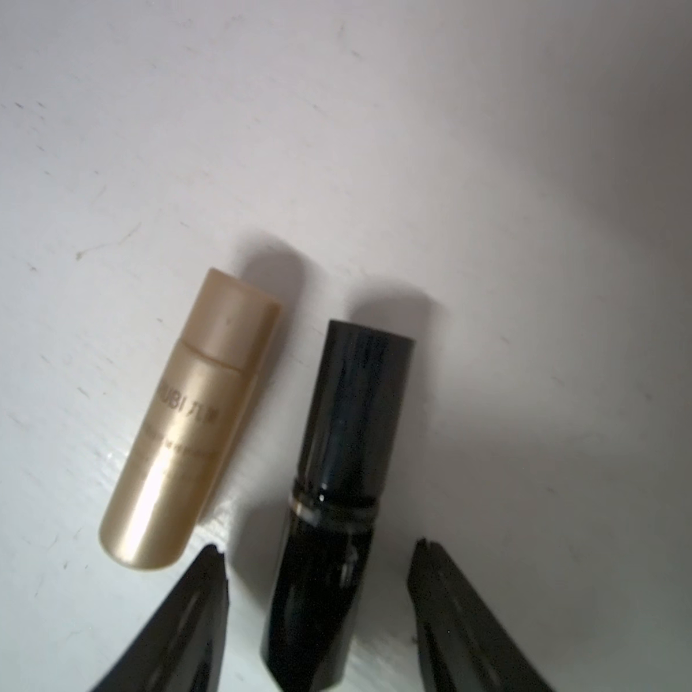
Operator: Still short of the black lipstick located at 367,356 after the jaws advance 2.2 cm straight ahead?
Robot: nope
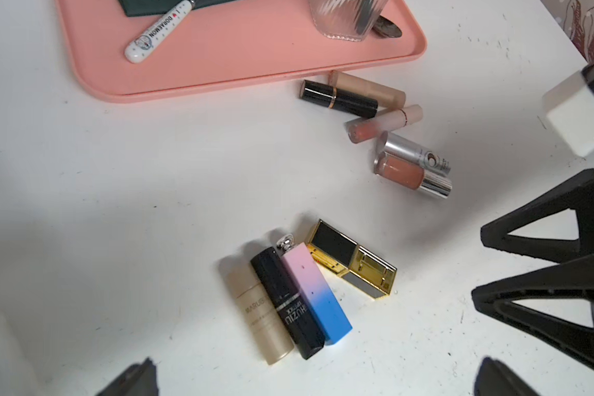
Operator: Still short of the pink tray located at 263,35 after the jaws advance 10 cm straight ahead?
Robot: yep
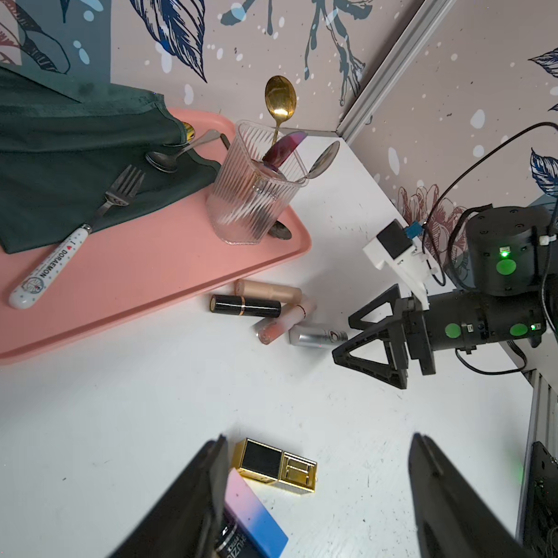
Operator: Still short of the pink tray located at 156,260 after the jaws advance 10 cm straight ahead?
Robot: yep
